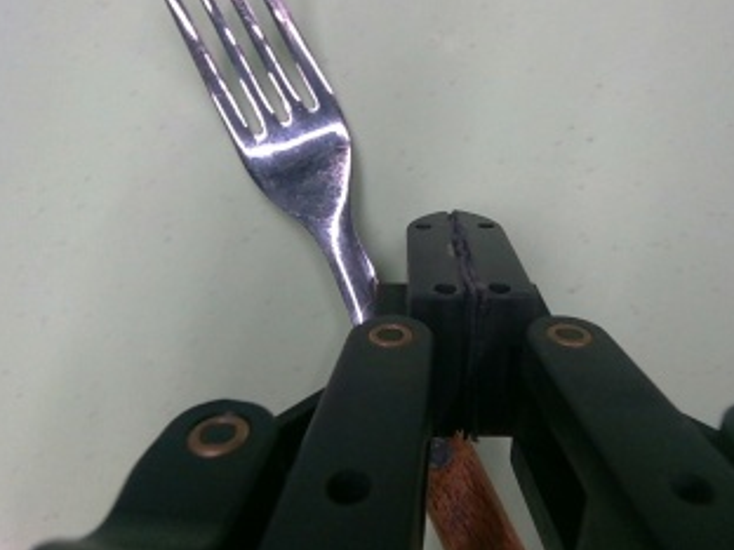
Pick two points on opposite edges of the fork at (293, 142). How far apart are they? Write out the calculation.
Real span: about 2.4 cm
Endpoints: (245, 167), (344, 118)
Span in pixels = sqrt((344 - 245)^2 + (167 - 118)^2) = 110 px
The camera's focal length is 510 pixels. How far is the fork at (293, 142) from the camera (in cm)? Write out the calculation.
Distance = focal length * real span / span in pixels = 510 * 2.4 / 110 = 11.1 cm
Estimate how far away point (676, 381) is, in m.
0.107
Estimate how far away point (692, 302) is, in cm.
10.8
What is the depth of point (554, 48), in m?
0.113
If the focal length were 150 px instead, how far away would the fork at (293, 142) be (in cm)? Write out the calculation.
Distance = focal length * real span / span in pixels = 150 * 2.4 / 110 = 3.3 cm
